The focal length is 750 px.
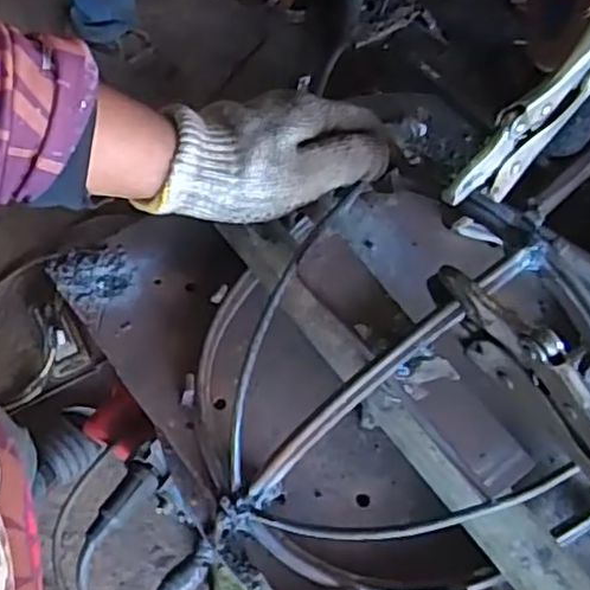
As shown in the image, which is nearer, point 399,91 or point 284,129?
point 284,129

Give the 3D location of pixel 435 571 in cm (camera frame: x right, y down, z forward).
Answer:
(7.5, 14.8, 41.1)

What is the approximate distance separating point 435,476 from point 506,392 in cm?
7.2

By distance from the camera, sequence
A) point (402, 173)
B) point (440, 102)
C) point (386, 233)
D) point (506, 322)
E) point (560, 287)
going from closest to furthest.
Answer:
1. point (506, 322)
2. point (560, 287)
3. point (402, 173)
4. point (386, 233)
5. point (440, 102)

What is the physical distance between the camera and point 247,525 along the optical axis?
1.289 ft

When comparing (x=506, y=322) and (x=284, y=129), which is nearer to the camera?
(x=506, y=322)

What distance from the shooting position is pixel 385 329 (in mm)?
370

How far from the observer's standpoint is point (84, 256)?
453 millimetres

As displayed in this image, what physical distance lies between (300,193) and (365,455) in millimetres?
159

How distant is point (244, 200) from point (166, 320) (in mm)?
105

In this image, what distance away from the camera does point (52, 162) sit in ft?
1.128

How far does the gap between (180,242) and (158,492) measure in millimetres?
483

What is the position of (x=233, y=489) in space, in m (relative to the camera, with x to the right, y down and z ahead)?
(-0.032, 0.101, 0.395)

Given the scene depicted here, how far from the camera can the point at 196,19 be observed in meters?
1.752

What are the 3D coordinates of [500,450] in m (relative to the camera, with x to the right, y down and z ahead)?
(0.095, 0.072, 0.353)

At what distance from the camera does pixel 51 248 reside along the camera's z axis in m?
1.373

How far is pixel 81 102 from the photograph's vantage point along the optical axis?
1.110ft

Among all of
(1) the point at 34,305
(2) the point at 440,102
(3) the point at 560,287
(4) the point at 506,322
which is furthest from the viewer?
(1) the point at 34,305

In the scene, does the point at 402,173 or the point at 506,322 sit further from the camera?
the point at 402,173

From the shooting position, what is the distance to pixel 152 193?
0.386 meters

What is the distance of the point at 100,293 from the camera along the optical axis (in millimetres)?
452

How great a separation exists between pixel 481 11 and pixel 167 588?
70.4 centimetres

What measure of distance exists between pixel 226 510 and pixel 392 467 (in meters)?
0.104
